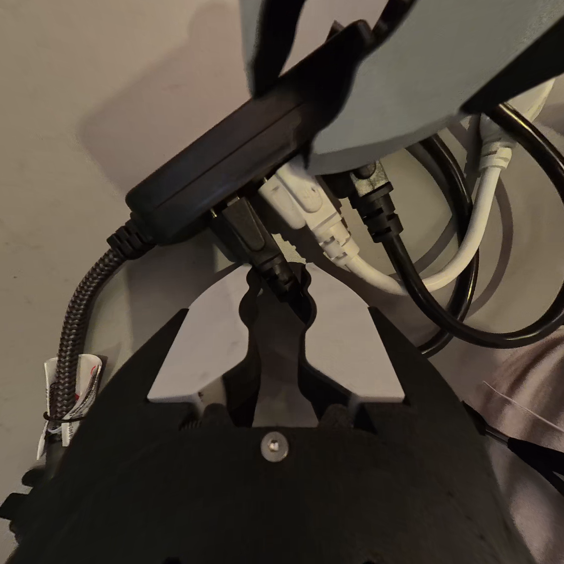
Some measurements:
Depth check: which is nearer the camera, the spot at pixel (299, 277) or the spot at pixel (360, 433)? The spot at pixel (360, 433)
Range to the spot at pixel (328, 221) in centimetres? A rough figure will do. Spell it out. Eleven centimetres
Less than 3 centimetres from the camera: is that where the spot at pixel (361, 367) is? No
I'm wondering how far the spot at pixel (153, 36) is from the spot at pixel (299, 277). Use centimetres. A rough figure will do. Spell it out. Fifteen centimetres
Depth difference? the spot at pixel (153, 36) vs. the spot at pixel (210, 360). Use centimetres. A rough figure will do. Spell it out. Five centimetres
